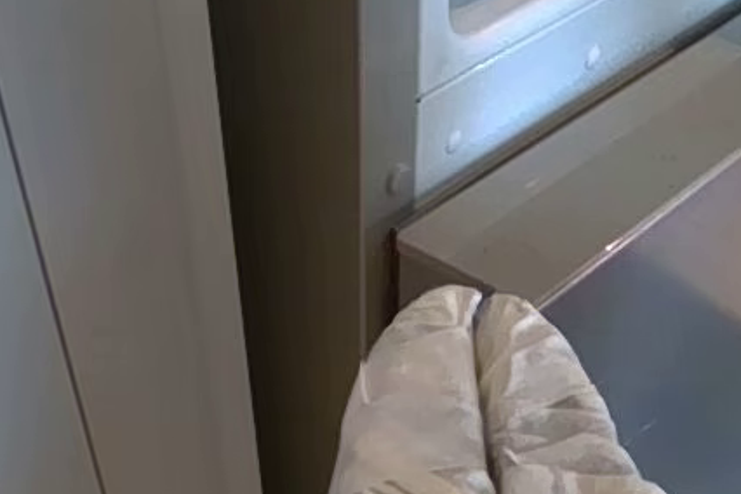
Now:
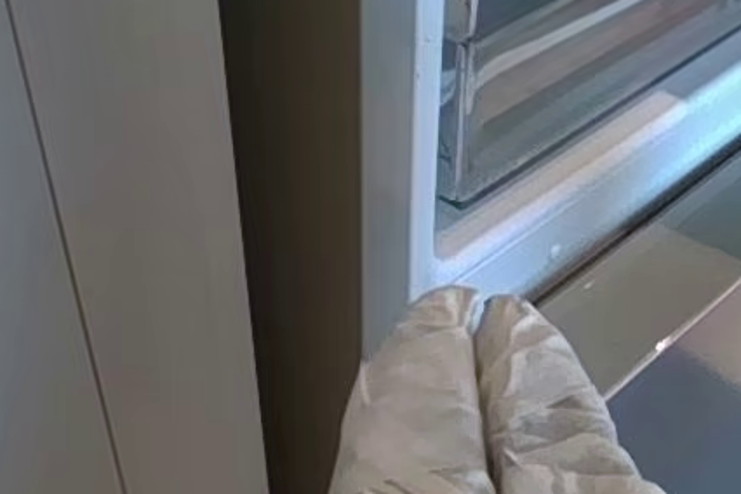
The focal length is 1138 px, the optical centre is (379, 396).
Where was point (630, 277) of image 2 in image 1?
[688, 91]
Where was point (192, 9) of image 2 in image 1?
out of view
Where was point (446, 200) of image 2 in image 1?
out of view
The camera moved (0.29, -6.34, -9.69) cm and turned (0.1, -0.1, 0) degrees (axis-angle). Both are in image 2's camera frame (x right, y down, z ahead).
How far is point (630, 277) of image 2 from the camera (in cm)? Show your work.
Same point in image 1: (688, 91)
Lens distortion: small
With the camera's turn undone = (688, 91) rotated by (-0.1, 0.1, 0) degrees = (690, 93)
Disparity in y = 93 - 277 = -184 px
Pixels from centre = 93 - 396 = -303 px
Depth = (focal length * move down - pixels from centre * move ahead) / disparity = (1138 * (-6.34) - (-303) * (-9.69)) / (-184) = (-7214.92 - 2936.07) / (-184) = -10150.99 / (-184) = 55.2 cm
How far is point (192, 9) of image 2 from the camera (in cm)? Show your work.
Same point in image 1: out of view, so can't triangulate
Depth ≈ 31.1 cm
